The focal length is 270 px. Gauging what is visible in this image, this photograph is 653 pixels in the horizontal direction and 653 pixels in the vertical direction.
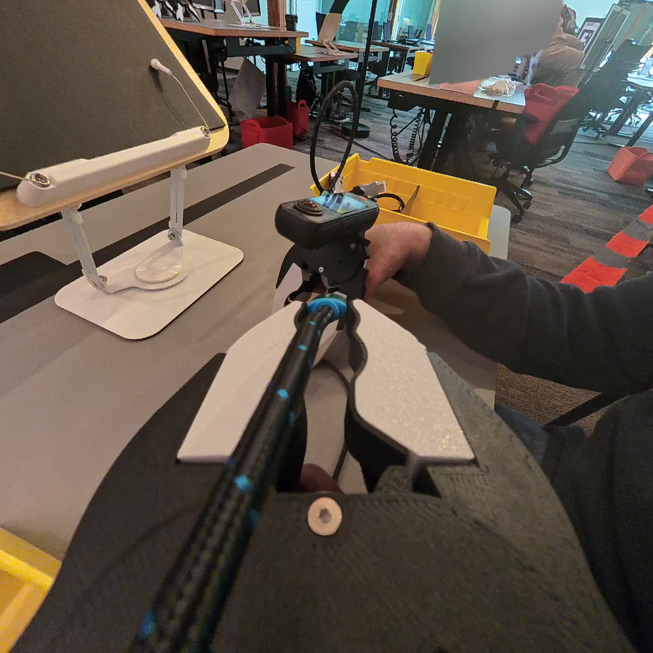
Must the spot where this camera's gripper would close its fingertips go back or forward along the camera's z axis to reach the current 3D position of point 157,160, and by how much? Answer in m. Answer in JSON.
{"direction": "forward", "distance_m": 0.154}

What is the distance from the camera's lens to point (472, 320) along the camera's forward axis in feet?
1.171

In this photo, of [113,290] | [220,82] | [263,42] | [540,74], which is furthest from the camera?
[220,82]

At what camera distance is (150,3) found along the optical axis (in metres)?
1.823

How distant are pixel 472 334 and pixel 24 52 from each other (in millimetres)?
541

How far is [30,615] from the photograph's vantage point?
7.29 inches

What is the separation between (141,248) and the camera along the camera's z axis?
0.452 m

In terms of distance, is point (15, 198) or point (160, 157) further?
point (160, 157)

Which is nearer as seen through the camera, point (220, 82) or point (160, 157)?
point (160, 157)

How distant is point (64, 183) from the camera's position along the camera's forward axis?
23.0cm

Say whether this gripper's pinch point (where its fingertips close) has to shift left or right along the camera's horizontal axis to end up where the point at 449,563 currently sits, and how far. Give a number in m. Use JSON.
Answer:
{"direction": "right", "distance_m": 0.019}

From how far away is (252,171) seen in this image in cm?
71.2

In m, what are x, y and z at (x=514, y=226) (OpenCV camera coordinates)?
(1.511, -0.802, 2.202)

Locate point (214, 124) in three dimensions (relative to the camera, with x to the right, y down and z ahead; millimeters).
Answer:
(-151, -273, 370)

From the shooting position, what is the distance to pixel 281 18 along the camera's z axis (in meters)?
3.398

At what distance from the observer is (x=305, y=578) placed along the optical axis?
42 millimetres

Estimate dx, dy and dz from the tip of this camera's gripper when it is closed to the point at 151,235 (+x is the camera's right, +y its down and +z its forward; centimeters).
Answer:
(-31.3, -15.2, 34.6)

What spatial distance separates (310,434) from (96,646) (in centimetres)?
25.6

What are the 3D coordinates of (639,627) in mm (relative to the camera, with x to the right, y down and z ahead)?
(199, 191, 174)

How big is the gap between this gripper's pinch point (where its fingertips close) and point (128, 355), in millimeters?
300

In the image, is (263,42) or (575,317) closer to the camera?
(575,317)

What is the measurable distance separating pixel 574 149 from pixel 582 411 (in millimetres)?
5181

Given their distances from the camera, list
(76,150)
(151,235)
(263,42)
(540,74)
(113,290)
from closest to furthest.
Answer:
(76,150) < (113,290) < (151,235) < (540,74) < (263,42)

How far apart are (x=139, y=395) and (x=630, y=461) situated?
0.451 meters

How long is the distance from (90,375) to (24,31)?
1.058 feet

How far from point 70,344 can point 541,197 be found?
3.596 m

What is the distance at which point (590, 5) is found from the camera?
3423mm
